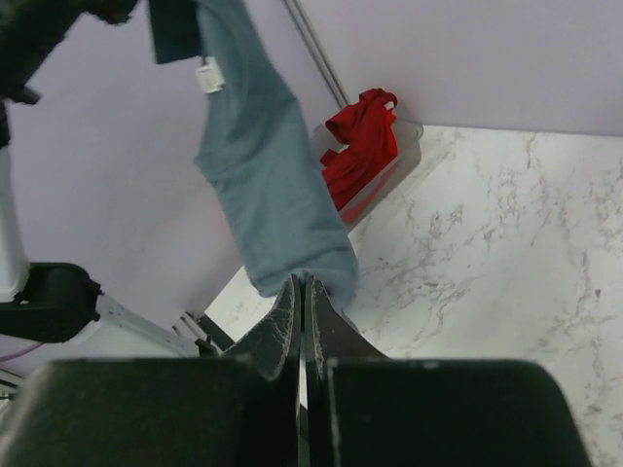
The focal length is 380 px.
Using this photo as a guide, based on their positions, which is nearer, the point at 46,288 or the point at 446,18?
the point at 46,288

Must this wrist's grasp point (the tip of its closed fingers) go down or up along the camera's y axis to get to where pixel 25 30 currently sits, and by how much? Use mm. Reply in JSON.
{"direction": "up", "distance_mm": 191}

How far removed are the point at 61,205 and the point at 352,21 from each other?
0.74 m

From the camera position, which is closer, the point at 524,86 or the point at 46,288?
the point at 46,288

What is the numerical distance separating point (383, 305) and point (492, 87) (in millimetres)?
495

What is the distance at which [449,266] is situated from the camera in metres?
0.68

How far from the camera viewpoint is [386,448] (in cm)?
2.9

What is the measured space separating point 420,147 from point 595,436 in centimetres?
66.4

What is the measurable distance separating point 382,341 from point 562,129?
0.54 metres

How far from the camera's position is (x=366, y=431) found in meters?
0.03

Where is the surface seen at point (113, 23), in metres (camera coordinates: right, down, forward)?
(-0.178, -0.191, 0.342)

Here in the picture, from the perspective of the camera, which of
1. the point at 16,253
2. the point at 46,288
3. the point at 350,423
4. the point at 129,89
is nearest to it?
the point at 350,423

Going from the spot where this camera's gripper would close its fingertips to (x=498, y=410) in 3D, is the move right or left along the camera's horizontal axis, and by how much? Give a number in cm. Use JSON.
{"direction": "right", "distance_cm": 1.8}

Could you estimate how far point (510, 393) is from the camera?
1.26 inches

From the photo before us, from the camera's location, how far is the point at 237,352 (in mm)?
81

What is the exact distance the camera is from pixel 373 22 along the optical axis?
831 millimetres

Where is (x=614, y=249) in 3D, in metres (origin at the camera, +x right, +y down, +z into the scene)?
(0.454, 0.022, 0.560)

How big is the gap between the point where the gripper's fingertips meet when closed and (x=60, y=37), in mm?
349

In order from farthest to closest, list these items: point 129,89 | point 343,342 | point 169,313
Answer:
point 169,313 > point 129,89 > point 343,342

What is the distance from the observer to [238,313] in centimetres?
87.8

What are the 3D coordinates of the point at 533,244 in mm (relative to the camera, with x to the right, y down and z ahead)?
(372, 17, 626)

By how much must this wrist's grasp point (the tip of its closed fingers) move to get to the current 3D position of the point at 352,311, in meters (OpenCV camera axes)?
(0.084, 0.127, 0.575)

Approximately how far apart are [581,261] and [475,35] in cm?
44.4

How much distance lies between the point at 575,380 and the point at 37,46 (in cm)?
69.6

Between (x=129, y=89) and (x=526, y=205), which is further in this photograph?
(x=129, y=89)

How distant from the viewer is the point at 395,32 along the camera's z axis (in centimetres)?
81.2

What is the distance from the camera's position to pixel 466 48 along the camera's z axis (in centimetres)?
73.3
